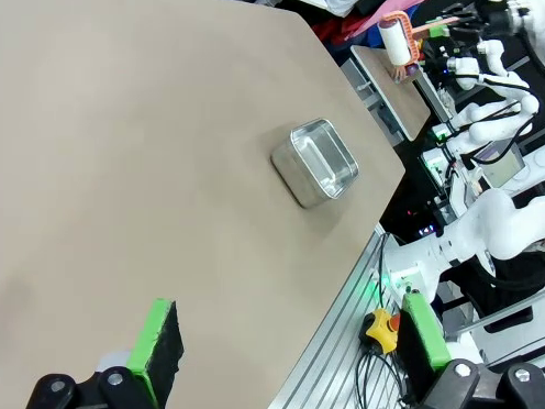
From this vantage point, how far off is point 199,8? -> Roughly 69.3 centimetres.
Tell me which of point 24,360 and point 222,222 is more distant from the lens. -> Point 222,222.
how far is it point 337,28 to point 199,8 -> Roughly 162.1 centimetres.
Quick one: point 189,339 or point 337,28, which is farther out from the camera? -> Point 337,28.
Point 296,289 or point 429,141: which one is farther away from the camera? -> Point 429,141.
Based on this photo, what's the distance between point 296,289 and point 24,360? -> Roughly 35.5 centimetres.
